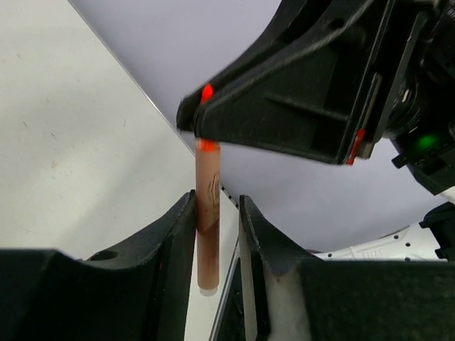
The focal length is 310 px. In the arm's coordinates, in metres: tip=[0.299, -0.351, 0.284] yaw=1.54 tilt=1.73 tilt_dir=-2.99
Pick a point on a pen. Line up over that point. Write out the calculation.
Pen: at (207, 224)
Going straight down, the gripper lands: below the picture
Error right in the picture ≈ -0.004 m
Error up in the picture ≈ -0.019 m (measured parallel to the ground, though from here the point appears above the landing spot)
Picture right, in the arm's axes = (cos(yaw), sin(yaw)) = (cos(1.54), sin(1.54)) = (0.031, 1.000)
Picture up, in the arm's axes = (-sin(yaw), cos(yaw)) = (-1.000, 0.031)
Move = error right · picture right + error up · picture up = -0.004 · (0.031, 1.000) + (-0.019) · (-1.000, 0.031) = (0.019, -0.005) m
Target = tip + move = (0.299, -0.351) + (0.019, -0.005) = (0.318, -0.356) m
Length of the move = √(0.019² + (-0.005)²) = 0.01965 m
Lined up already (within 0.02 m)? 0.01965 < 0.02, so yes
